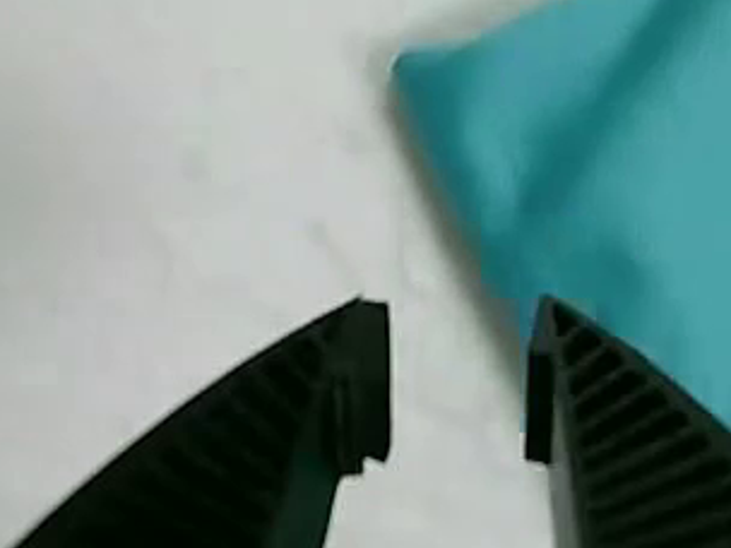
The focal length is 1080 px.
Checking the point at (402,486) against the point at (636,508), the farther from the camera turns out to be the point at (402,486).
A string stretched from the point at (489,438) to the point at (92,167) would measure 11.5cm.
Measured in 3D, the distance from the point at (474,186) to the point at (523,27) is 3.7cm.
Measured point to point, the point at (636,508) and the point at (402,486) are 17.4cm apart.
